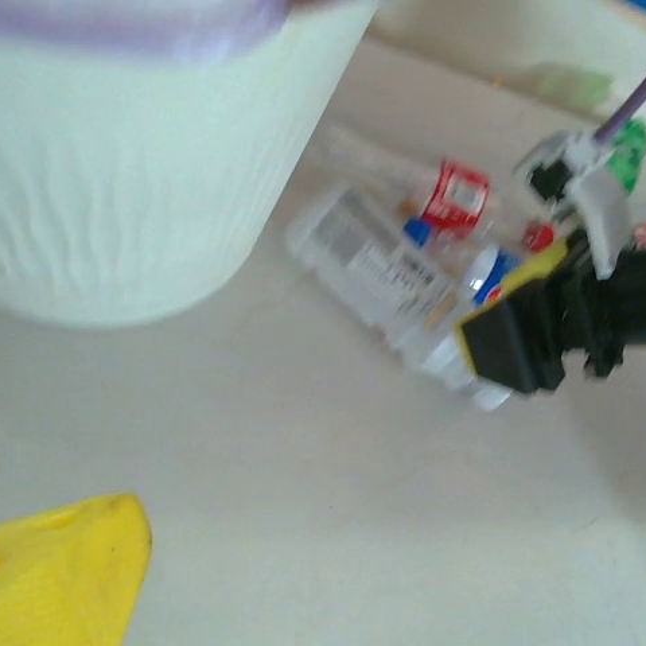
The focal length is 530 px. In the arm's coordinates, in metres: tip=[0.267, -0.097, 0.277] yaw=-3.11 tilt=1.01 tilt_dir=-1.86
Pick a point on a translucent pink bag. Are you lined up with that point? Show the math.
Translucent pink bag: pixel (182, 30)
Going straight down, the gripper lands at: (213, 577)
Gap right in the picture ≈ -0.059 m
Gap up in the picture ≈ 0.124 m
Picture right, in the arm's axes = (cos(yaw), sin(yaw)) = (cos(-3.11), sin(-3.11)) = (-1.000, -0.032)
Picture up, in the arm's axes = (-sin(yaw), cos(yaw)) = (0.032, -1.000)
Move = gap right × picture right + gap up × picture up = -0.059 × (-1.000, -0.032) + 0.124 × (0.032, -1.000) = (0.063, -0.122) m
New position = tip + move = (0.267, -0.097) + (0.063, -0.122) = (0.330, -0.219) m
Length of the move = √(0.063² + (-0.122)²) = 0.137 m
Lined up (within 0.02 m)? 0.137 ≥ 0.02, so no
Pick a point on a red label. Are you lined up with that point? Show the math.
Red label: pixel (458, 202)
Going straight down, the gripper lands at: (213, 577)
Gap right in the picture ≈ 0.142 m
Gap up in the picture ≈ 0.274 m
Picture right, in the arm's axes = (cos(yaw), sin(yaw)) = (cos(-3.11), sin(-3.11)) = (-1.000, -0.032)
Picture up, in the arm's axes = (-sin(yaw), cos(yaw)) = (0.032, -1.000)
Move = gap right × picture right + gap up × picture up = 0.142 × (-1.000, -0.032) + 0.274 × (0.032, -1.000) = (-0.133, -0.279) m
New position = tip + move = (0.267, -0.097) + (-0.133, -0.279) = (0.134, -0.376) m
Length of the move = √((-0.133)² + (-0.279)²) = 0.309 m
Lined up (within 0.02 m)? 0.309 ≥ 0.02, so no
